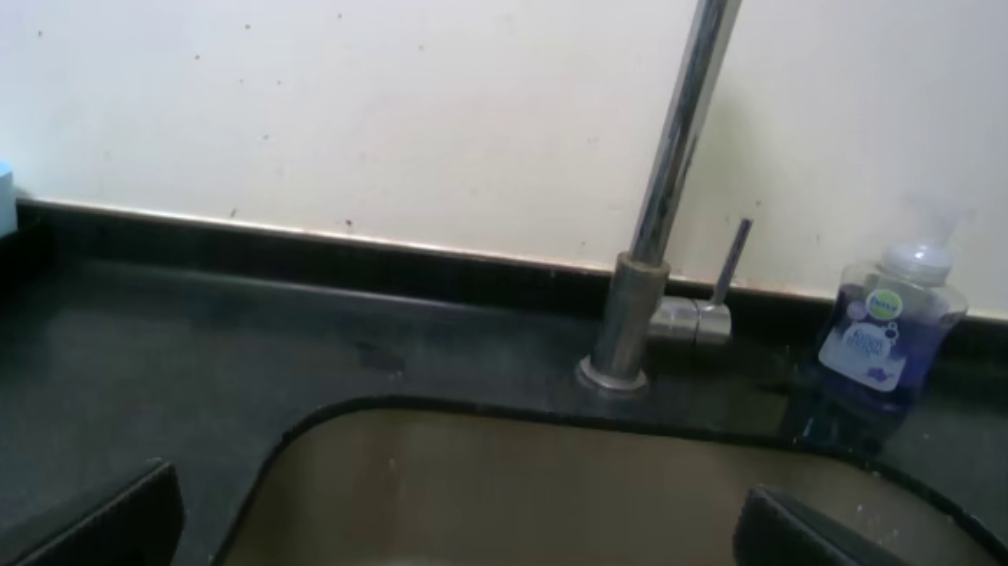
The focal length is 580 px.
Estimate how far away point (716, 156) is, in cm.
46.8
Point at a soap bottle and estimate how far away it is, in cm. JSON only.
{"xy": [900, 309], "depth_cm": 42.0}
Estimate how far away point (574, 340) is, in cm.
48.1
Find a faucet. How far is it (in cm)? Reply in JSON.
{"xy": [645, 314], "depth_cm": 40.0}
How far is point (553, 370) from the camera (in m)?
0.437
